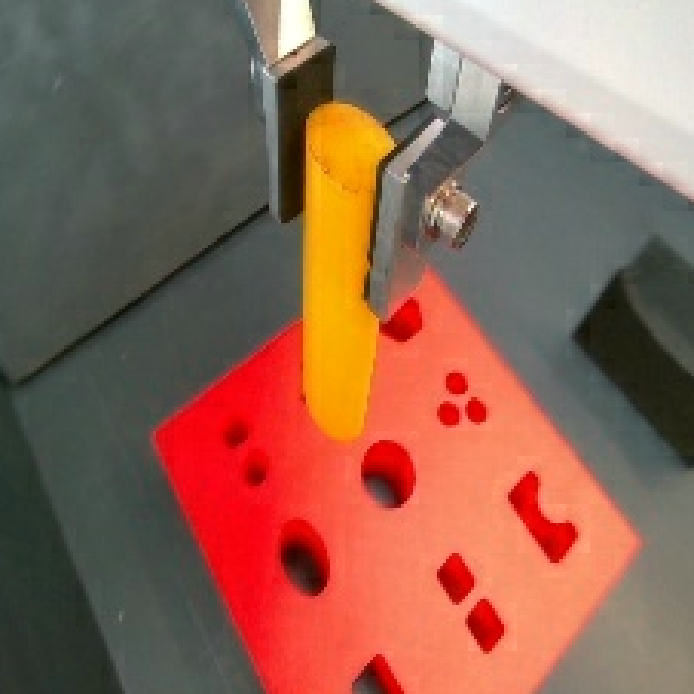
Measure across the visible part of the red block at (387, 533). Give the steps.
Physical size ≈ 22.8 cm
Edges: (246, 640), (544, 416)
Size in the image = sqrt((544 - 246)^2 + (640 - 416)^2) = 373 px
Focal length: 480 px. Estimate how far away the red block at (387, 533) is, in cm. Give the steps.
Distance from the camera = focal length * physical size / size in the image = 480 * 22.8 / 373 = 29.3 cm
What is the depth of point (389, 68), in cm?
49.8
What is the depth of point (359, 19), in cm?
46.6
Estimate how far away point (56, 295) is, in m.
0.380
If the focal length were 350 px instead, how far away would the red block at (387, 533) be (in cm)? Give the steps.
Distance from the camera = focal length * physical size / size in the image = 350 * 22.8 / 373 = 21.4 cm
